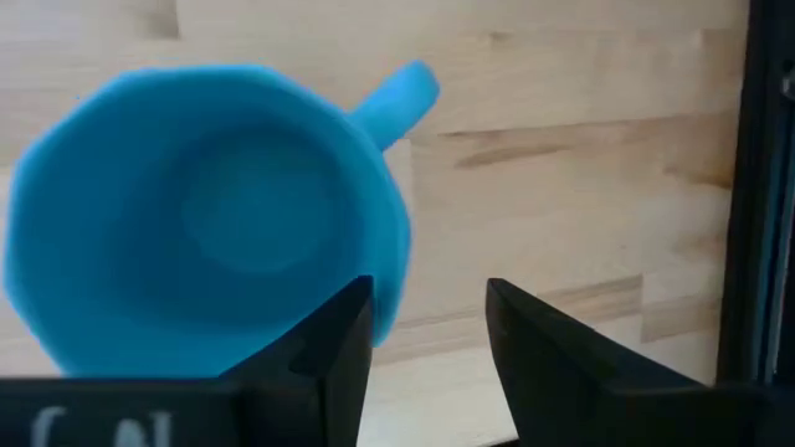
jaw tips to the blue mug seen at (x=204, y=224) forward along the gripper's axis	7.6 cm
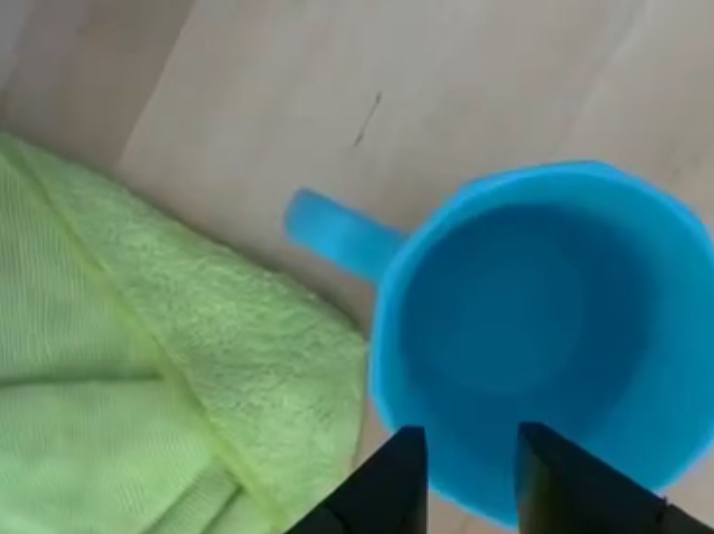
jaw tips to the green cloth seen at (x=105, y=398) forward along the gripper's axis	10.3 cm
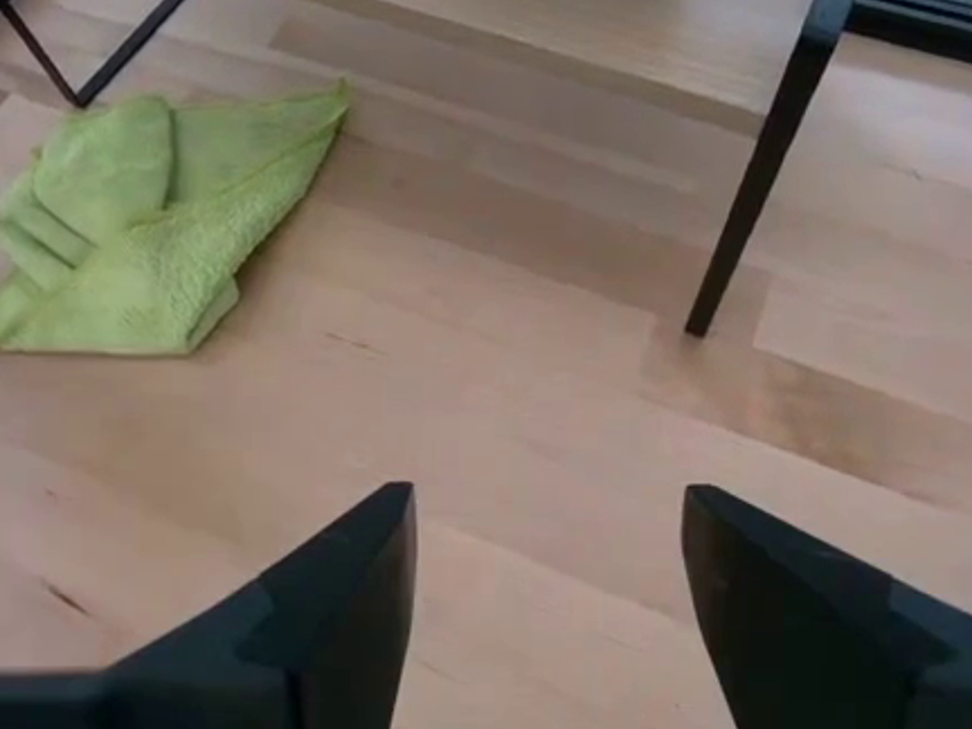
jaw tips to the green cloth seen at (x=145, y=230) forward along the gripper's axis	27.7 cm
